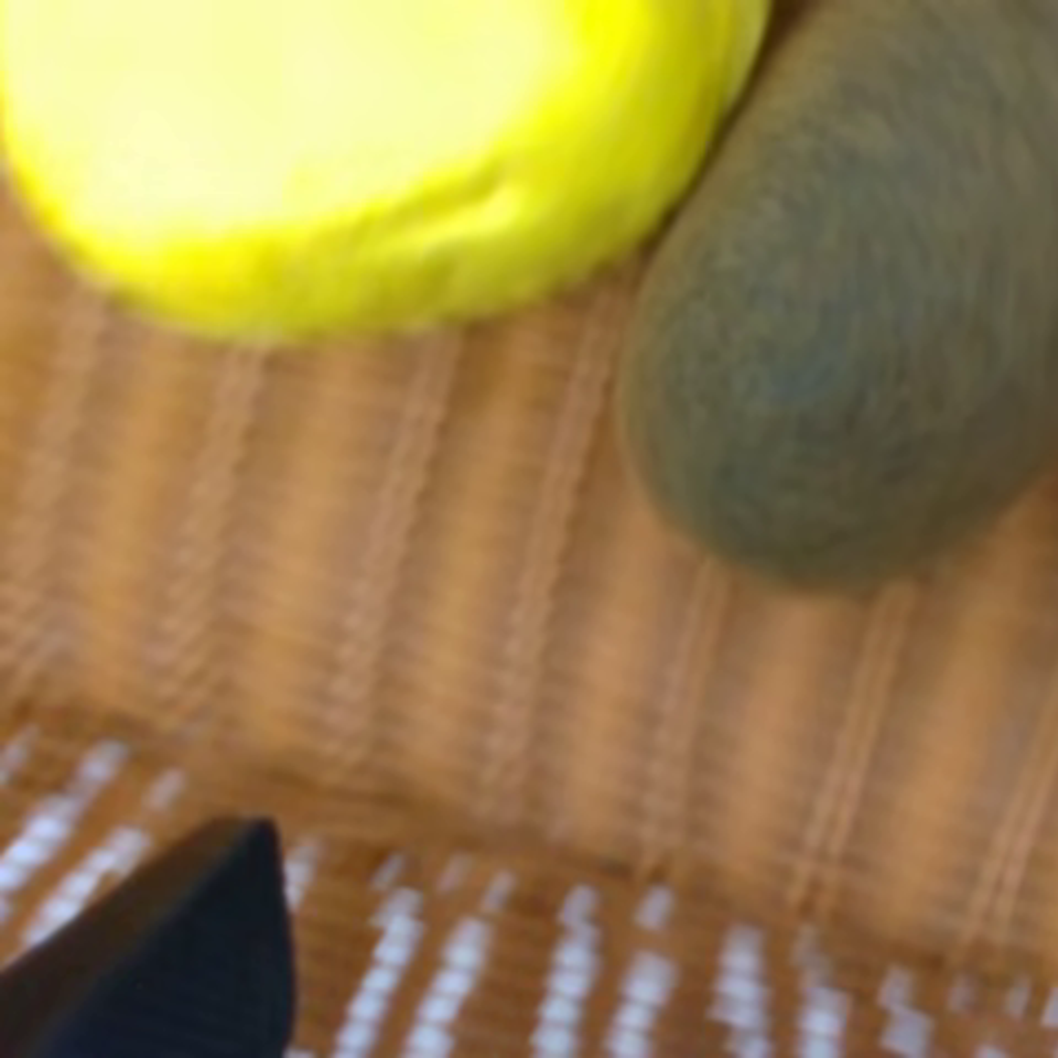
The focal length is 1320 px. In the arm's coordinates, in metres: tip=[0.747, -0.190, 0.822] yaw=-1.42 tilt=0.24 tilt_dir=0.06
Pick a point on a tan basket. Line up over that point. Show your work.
Tan basket: at (212, 662)
Where the gripper would land: (715, 647)
Gap right in the image ≈ -0.081 m
Gap up in the image ≈ -0.003 m
Image right, in the arm's axes = (cos(yaw), sin(yaw)) = (cos(-1.42), sin(-1.42)) = (0.150, -0.989)
Image up, in the arm's axes = (-sin(yaw), cos(yaw)) = (0.989, 0.150)
Move = gap right · image right + gap up · image up = -0.081 · (0.150, -0.989) + (-0.003) · (0.989, 0.150) = (-0.015, 0.080) m
Goal = tip + move = (0.747, -0.190) + (-0.015, 0.080) = (0.732, -0.110) m
Length of the move = √((-0.015)² + 0.080²) = 0.081 m
Lined up to begin with (within 0.02 m)? 0.081 ≥ 0.02, so no
